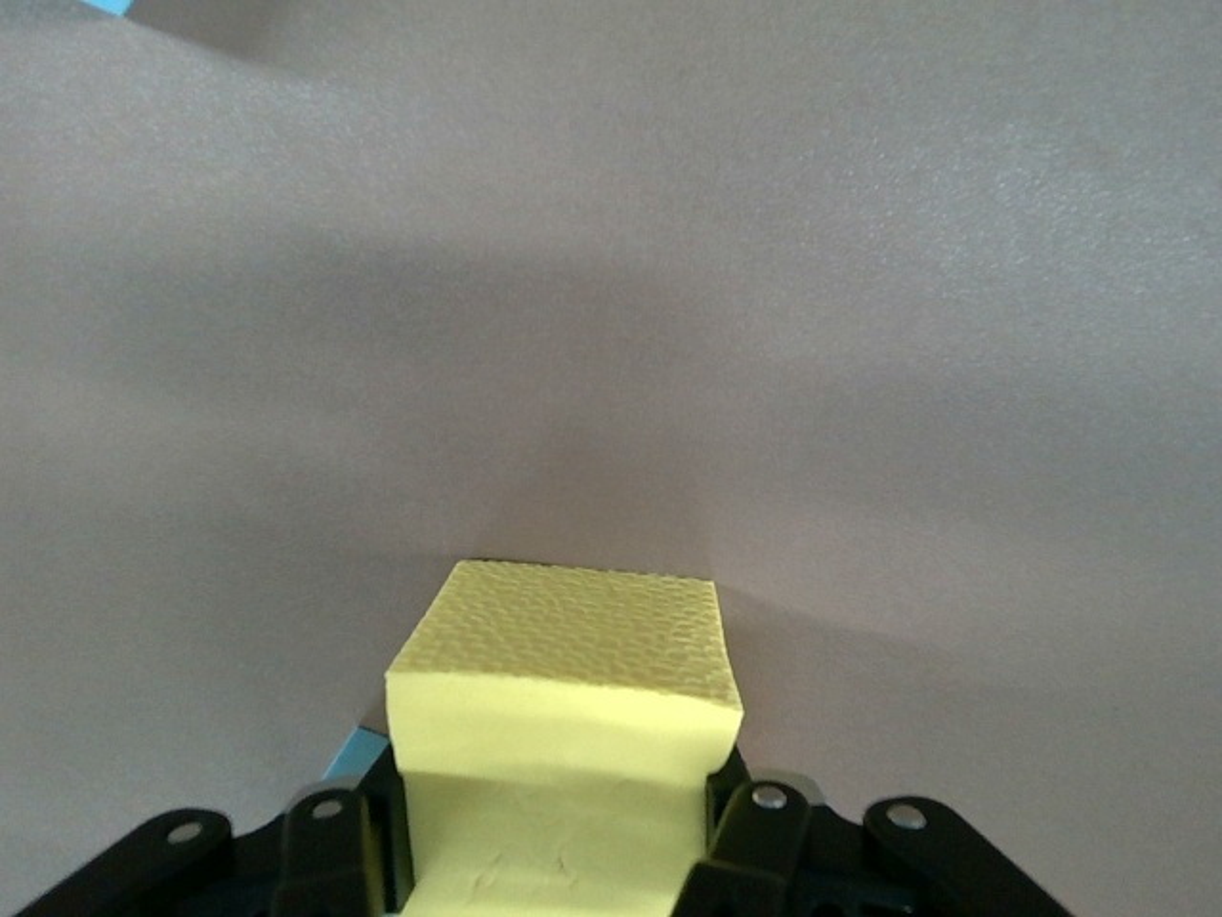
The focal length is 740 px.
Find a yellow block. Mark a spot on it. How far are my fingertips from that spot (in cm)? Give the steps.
Where the fingertips would meet: at (567, 730), depth ~ 16.4 cm
Yellow block: at (566, 707), depth ~ 11.5 cm
Ahead = object depth - fingertip depth = 11.5 - 16.4 = -4.9 cm
Right of the fingertips ~ 0.3 cm
Down from the fingertips ~ -2.2 cm
Total distance = sqrt(ahead**2 + right**2 + down**2) = sqrt((-4.9)**2 + 0.3**2 + (-2.2)**2) = 5.4 cm
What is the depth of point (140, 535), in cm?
18.4
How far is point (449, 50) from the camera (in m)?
0.150
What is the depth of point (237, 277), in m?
0.166
